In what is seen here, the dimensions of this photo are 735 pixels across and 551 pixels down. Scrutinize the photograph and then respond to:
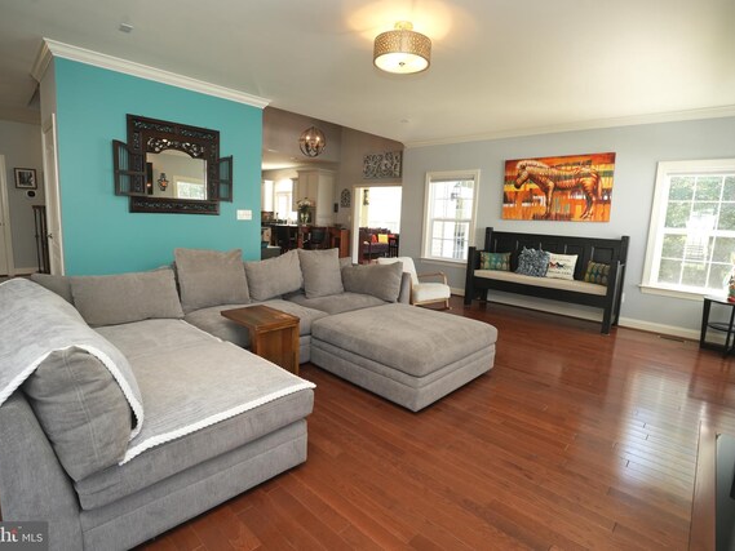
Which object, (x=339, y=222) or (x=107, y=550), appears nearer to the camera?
(x=107, y=550)

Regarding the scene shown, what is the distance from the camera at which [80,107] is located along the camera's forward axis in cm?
359

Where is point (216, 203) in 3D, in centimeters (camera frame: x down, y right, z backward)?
(-84, -175, -461)

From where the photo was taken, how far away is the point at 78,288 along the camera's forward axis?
2.74m

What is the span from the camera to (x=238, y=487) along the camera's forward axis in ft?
5.79

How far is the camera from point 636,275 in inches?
195

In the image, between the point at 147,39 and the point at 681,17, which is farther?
the point at 147,39

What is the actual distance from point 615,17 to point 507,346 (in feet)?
9.50

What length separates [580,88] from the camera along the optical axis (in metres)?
3.87

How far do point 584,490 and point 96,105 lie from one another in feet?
15.6

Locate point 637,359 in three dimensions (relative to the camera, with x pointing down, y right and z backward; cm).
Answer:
(83, 267, -388)

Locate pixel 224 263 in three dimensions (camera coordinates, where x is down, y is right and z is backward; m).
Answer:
(-0.10, -1.28, -3.55)

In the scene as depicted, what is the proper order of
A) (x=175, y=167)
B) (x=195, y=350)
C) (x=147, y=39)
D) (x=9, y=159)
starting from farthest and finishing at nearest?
(x=9, y=159)
(x=175, y=167)
(x=147, y=39)
(x=195, y=350)

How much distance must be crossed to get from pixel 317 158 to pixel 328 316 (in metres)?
6.18

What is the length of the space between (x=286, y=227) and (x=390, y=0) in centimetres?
724

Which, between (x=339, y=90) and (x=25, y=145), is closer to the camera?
(x=339, y=90)

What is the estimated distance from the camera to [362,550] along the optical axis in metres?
1.54

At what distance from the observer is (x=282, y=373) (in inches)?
80.9

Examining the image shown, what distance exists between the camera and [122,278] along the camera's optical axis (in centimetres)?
294

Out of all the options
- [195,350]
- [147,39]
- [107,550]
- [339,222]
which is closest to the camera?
[107,550]

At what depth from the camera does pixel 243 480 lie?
5.83ft

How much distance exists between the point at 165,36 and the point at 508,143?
459 cm

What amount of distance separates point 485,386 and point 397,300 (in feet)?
4.28
